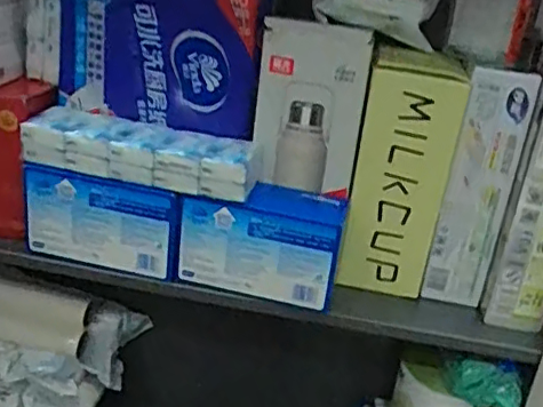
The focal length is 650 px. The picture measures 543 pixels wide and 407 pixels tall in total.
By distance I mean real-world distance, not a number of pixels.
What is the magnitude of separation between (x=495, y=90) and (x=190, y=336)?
1.914 ft

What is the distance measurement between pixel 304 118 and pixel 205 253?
193 mm

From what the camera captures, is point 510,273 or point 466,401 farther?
point 466,401

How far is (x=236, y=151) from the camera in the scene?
2.346 ft

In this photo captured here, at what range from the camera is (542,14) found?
0.76 meters

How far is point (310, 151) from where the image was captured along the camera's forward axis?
0.78m

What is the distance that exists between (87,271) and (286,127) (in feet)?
0.93

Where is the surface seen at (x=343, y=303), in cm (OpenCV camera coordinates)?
(9.0, 12.5, 81.5)

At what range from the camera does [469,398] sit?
81.1 centimetres

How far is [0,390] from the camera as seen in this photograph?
0.92 meters

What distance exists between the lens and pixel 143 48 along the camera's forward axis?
2.908 ft

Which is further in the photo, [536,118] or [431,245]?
[431,245]

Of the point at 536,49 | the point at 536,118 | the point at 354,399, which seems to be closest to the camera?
the point at 536,118

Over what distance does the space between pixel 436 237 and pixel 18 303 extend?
57.5cm

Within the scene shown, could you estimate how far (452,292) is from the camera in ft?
2.63

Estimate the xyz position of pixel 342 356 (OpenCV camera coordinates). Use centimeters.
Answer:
(11.0, 23.7, 101.7)

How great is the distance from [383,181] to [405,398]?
1.008ft

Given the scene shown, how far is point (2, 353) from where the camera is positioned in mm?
903

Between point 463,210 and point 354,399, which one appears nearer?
point 463,210

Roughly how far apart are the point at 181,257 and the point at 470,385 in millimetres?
383

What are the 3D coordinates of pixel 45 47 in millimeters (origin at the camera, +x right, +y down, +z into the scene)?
(-278, -192, 805)

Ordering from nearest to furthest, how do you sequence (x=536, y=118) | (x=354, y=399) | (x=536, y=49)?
(x=536, y=118) < (x=536, y=49) < (x=354, y=399)

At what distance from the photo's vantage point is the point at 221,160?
70.1 cm
